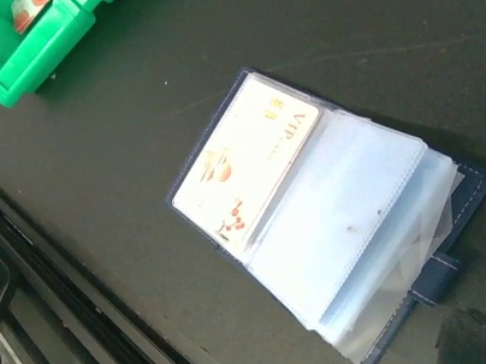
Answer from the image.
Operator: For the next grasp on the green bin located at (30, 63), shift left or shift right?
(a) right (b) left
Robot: (b)
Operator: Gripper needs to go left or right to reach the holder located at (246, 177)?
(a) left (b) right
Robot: (b)
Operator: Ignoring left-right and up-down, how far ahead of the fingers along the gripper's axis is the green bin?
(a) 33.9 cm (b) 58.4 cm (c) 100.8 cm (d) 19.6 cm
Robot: (a)
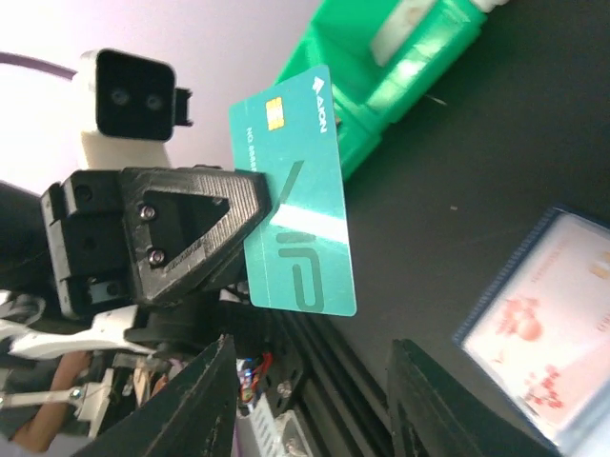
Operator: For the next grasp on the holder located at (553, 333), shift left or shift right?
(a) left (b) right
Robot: (b)
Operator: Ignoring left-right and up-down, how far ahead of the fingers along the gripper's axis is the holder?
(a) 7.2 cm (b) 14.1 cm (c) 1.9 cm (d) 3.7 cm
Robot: (a)
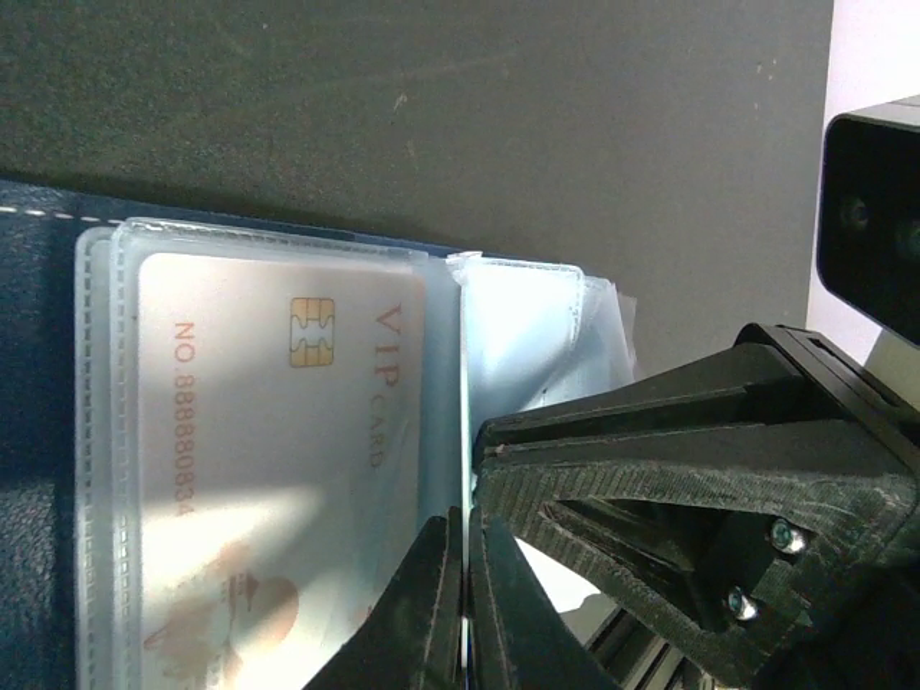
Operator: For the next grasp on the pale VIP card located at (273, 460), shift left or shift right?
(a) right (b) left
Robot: (b)
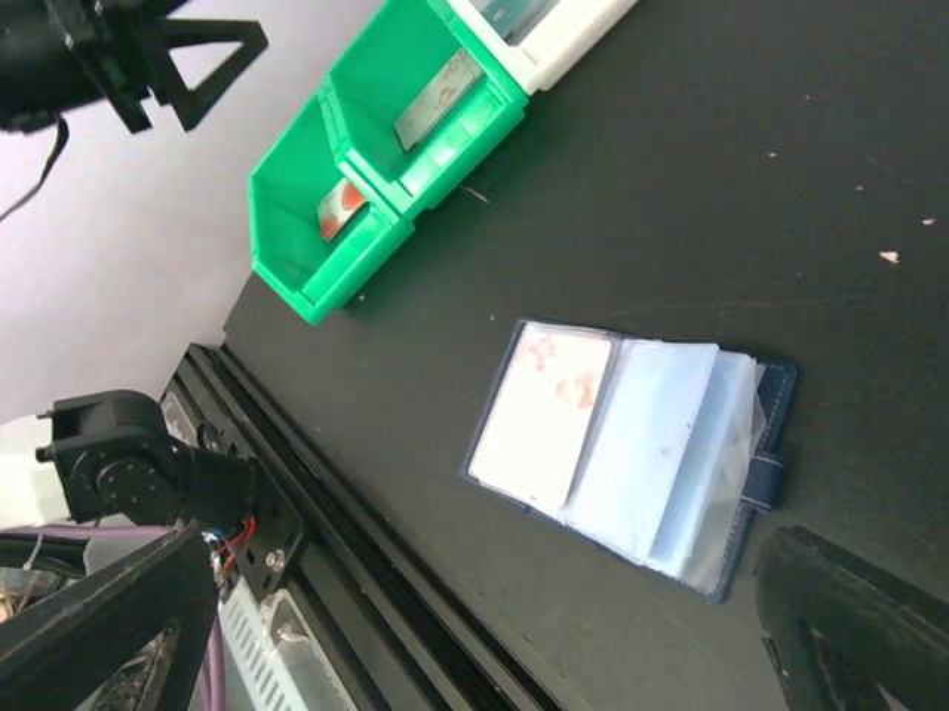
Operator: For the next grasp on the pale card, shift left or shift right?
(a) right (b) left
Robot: (a)
